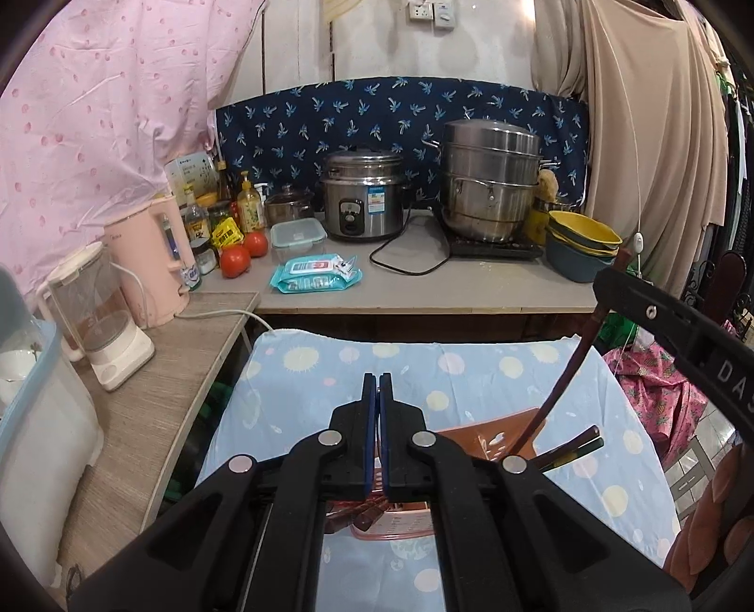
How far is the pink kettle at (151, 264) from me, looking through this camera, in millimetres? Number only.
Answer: 436
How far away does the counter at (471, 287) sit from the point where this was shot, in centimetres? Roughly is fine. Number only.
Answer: 64
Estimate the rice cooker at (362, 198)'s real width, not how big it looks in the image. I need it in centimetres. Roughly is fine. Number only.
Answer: 23
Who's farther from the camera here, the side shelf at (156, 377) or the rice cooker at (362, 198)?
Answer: rice cooker
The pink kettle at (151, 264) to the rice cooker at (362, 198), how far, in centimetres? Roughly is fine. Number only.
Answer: 55
